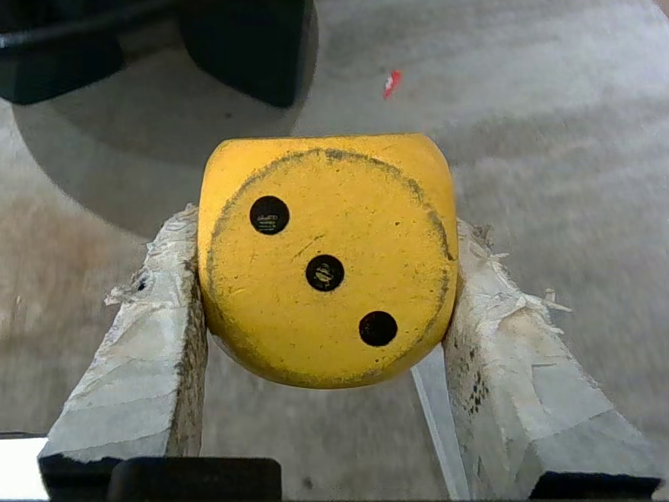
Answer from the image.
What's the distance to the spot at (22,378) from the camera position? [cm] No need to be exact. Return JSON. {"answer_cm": 65}
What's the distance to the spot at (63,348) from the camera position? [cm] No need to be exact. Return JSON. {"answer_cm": 67}
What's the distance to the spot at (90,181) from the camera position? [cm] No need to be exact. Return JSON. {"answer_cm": 79}
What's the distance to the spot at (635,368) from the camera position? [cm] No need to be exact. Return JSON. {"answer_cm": 68}
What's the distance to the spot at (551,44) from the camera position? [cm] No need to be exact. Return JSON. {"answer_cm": 92}
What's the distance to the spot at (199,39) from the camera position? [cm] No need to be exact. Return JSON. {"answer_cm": 80}
